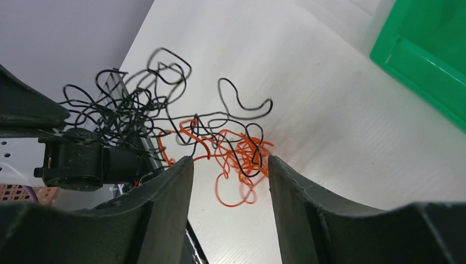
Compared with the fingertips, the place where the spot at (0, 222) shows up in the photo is lower.
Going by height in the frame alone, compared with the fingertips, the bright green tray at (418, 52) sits higher.
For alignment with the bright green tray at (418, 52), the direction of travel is right.
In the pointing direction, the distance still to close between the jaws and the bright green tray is 2.4 inches.
